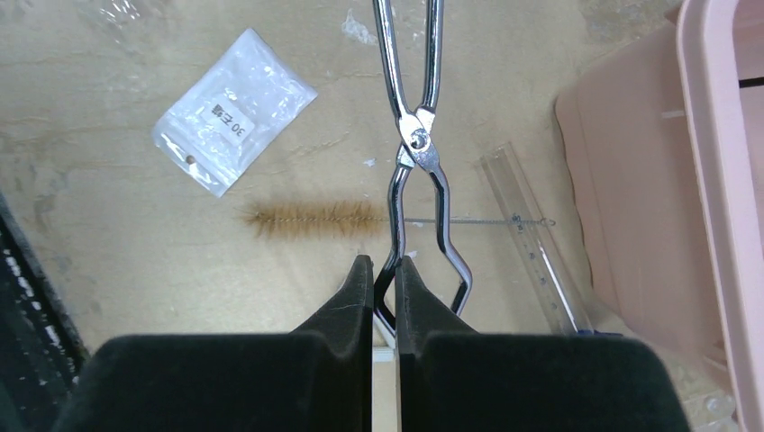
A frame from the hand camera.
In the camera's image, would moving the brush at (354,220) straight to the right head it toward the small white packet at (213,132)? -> No
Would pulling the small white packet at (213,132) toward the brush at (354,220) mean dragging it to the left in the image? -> No
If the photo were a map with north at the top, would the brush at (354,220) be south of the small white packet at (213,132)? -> Yes
